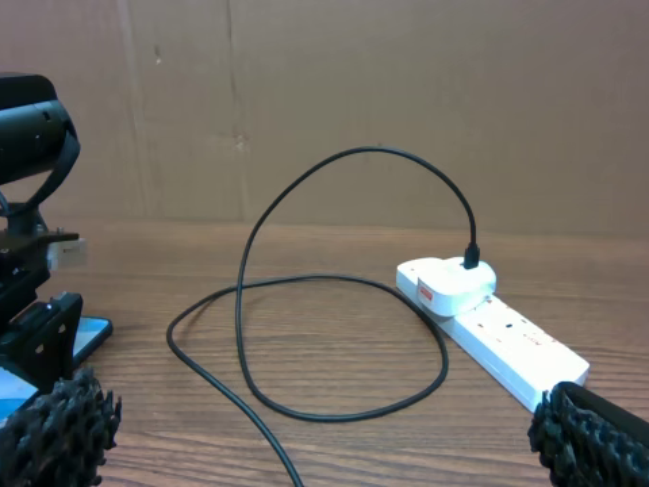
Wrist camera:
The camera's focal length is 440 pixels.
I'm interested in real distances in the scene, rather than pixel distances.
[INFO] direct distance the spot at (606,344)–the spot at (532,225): 25.3cm.
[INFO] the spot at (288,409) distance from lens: 33.0cm.
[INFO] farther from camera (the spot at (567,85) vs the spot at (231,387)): The spot at (567,85).
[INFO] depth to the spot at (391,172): 60.5cm.
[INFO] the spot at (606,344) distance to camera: 39.1cm.
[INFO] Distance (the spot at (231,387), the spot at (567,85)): 51.9cm.
